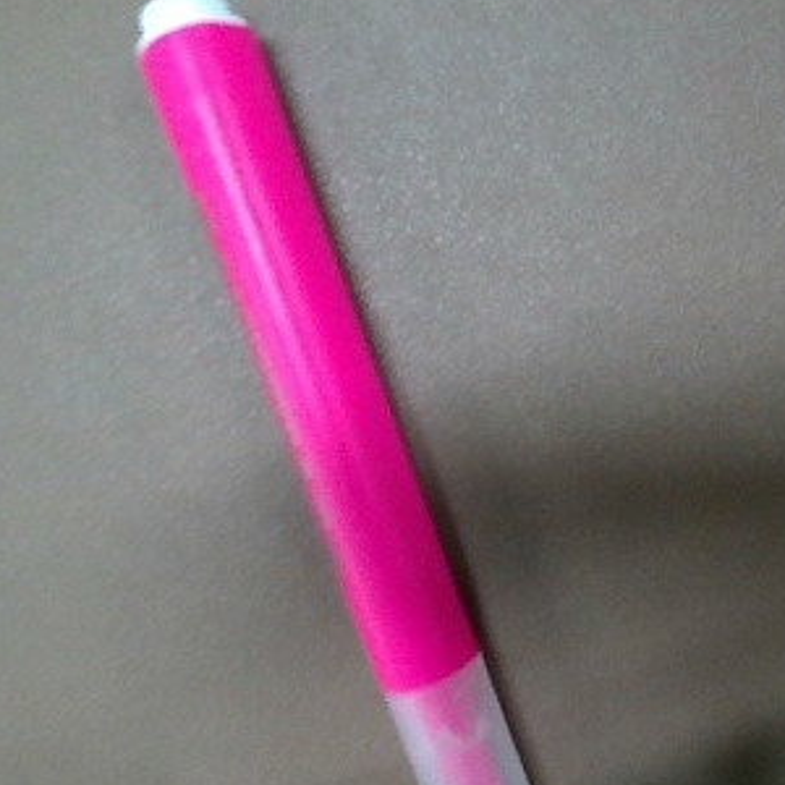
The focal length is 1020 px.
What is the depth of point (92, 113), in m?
0.139
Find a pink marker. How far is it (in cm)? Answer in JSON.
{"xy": [197, 51], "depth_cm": 12.9}
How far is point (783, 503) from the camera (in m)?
0.145
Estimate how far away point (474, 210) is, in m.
0.139
